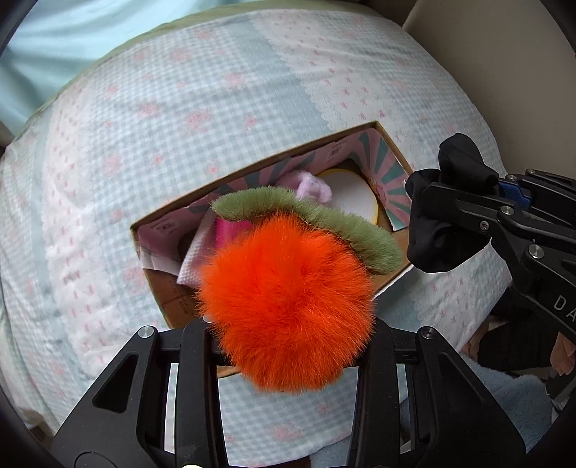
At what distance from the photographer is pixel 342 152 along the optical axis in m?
0.291

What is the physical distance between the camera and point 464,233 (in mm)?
83

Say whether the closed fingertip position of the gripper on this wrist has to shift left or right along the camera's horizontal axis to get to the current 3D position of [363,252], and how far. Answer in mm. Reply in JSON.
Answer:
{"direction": "right", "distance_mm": 26}

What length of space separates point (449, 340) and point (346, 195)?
35.1 cm

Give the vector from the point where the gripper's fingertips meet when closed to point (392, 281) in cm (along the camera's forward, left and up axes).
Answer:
(7.8, -11.0, -3.0)

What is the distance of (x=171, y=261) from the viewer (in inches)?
9.04

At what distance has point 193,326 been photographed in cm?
7.0

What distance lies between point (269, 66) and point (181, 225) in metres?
0.343

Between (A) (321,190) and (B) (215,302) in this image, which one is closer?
(B) (215,302)

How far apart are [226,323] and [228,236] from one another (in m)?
0.160

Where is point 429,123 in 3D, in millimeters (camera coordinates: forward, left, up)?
(389, -314, 215)

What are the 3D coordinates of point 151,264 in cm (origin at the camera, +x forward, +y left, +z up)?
(18.7, 13.7, -4.4)

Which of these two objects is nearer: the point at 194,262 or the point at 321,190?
the point at 194,262

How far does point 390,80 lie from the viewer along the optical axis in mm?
398

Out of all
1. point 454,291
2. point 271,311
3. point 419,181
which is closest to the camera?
point 271,311

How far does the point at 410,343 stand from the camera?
64 mm

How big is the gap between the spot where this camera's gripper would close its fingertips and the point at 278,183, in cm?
15.3

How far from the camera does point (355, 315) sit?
0.062 m

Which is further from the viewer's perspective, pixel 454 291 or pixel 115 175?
pixel 454 291

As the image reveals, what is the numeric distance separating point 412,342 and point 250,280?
64 mm

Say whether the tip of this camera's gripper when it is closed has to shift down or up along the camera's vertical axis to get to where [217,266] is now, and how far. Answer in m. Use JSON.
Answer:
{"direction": "up", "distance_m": 0.019}

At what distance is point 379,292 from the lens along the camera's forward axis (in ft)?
0.668

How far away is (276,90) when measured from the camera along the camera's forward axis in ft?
1.147

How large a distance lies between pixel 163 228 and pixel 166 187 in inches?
4.03

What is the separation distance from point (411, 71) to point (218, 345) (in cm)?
66.5

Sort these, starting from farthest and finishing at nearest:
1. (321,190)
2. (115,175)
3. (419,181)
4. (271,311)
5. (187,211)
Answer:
(115,175)
(321,190)
(187,211)
(419,181)
(271,311)

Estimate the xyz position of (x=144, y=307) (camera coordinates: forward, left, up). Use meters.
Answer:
(0.255, 0.210, -0.127)
